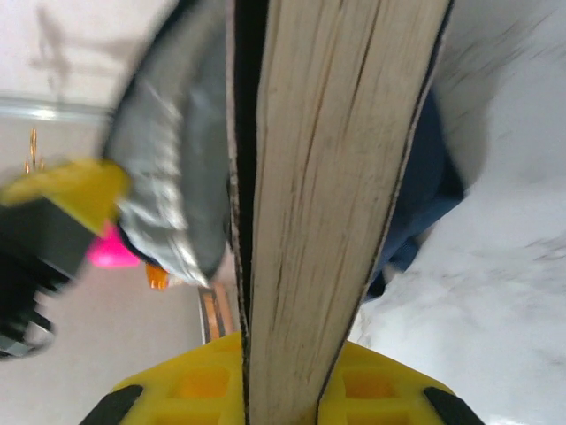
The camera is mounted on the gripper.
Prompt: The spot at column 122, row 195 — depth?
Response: Roughly 19.9 cm.

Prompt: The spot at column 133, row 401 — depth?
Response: Roughly 5.8 cm.

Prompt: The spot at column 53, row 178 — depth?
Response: Roughly 19.5 cm.

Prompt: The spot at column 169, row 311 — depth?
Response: Roughly 84.9 cm.

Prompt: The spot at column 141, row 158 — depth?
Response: Roughly 19.5 cm.

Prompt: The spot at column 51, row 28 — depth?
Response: Roughly 60.1 cm.

